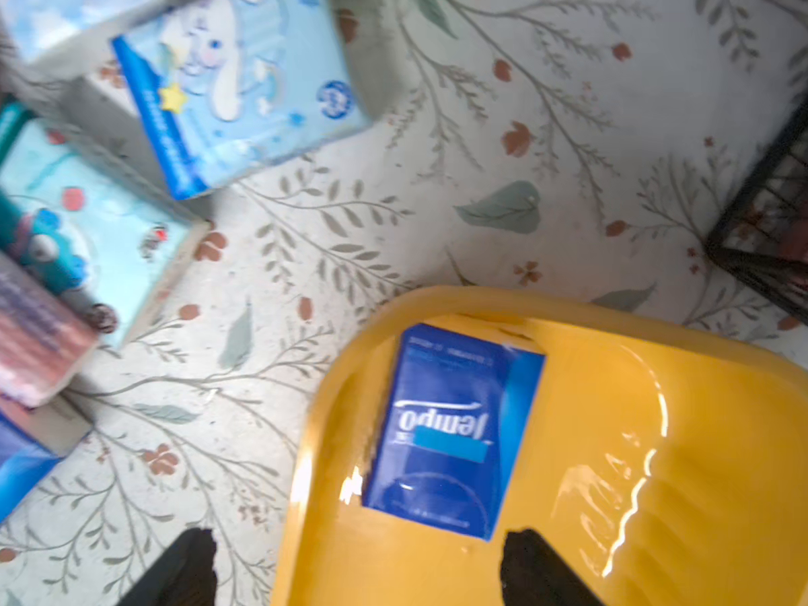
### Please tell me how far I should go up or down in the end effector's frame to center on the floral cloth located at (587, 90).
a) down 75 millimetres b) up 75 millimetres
b)

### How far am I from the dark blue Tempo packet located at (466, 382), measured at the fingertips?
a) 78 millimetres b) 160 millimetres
a)

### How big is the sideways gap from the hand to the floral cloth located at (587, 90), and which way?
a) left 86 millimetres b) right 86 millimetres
b)

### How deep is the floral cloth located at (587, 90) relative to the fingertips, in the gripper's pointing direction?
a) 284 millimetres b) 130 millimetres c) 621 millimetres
b)

